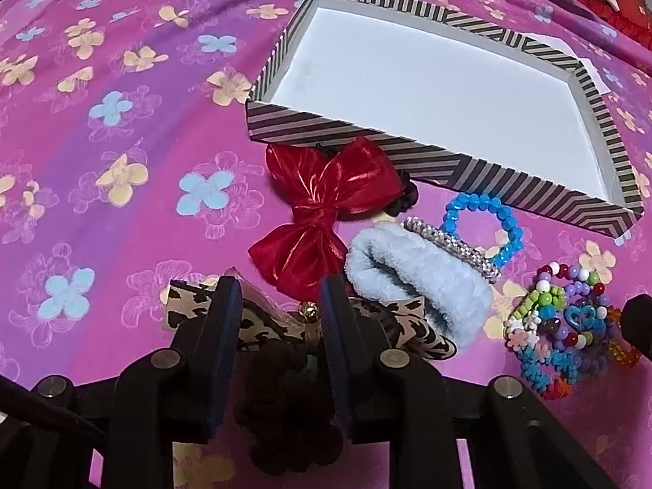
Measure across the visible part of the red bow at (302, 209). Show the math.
True size ≈ 10.1 cm
Edge pixels: (256, 268), (360, 136)
Size in the image = √((360 − 256)² + (268 − 136)²) = 168 px
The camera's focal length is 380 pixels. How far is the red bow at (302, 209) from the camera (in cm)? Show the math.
Depth = focal length × true size ÷ size in the image = 380 × 10.1 ÷ 168 = 22.8 cm
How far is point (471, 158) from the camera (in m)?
0.219
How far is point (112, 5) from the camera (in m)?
0.416
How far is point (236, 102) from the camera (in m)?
0.296
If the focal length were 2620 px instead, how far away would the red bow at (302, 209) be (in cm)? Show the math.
Depth = focal length × true size ÷ size in the image = 2620 × 10.1 ÷ 168 = 157.5 cm
